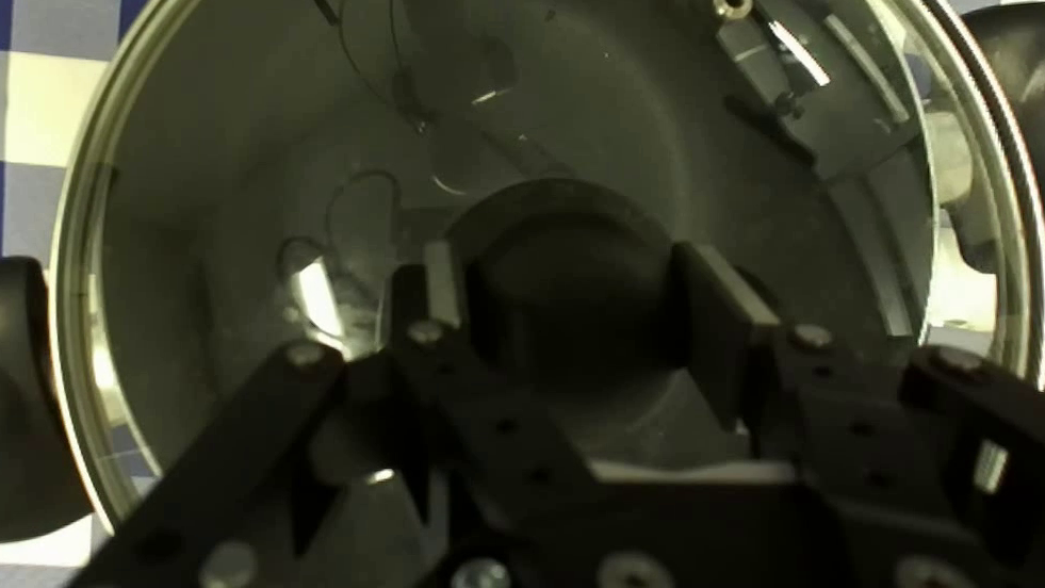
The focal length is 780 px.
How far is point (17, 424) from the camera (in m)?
0.222
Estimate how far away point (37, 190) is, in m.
0.317
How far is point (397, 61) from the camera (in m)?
0.208
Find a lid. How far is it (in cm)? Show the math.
Location: (517, 3)
Edges: (61, 219), (957, 23)
Size in pixels = √((957 - 61)² + (219 - 23)²) = 917 px
True size ≈ 22.7 cm
Depth = focal length · true size / size in pixels = 780 · 22.7 / 917 = 19.3 cm
